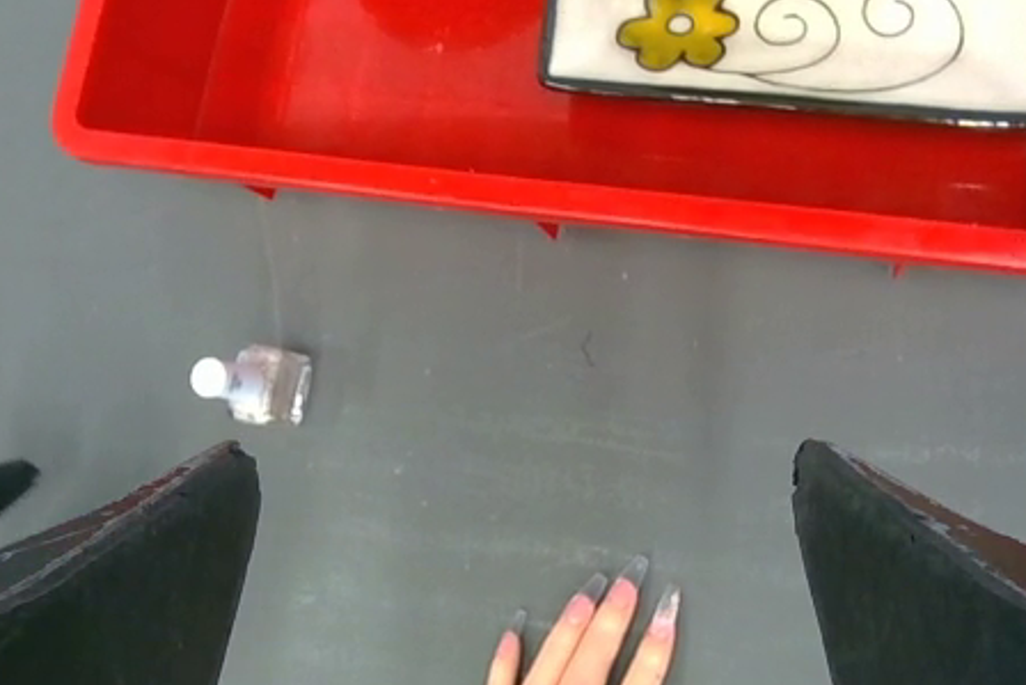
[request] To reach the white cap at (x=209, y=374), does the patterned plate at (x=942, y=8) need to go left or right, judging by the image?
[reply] Left
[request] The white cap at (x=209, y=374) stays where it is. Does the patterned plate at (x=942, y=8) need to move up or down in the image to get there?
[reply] Down
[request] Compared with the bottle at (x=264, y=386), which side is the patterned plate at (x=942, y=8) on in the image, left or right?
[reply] Right
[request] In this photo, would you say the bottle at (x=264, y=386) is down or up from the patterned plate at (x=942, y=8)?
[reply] Down
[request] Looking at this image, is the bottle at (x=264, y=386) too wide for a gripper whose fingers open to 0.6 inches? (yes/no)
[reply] Yes
